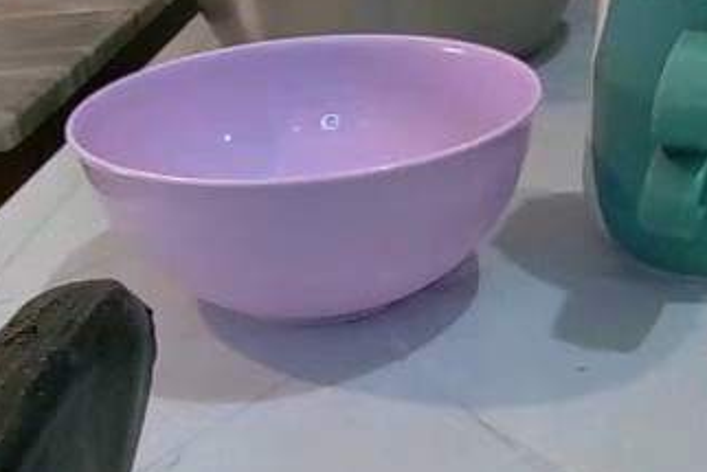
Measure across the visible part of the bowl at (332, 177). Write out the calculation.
Physical size ≈ 11.5 cm
Edge pixels: (101, 198), (521, 160)
Size in pixels = √((521 − 101)² + (198 − 160)²) = 422 px
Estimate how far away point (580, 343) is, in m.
0.260
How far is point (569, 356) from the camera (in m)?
0.255
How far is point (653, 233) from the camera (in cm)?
26.8
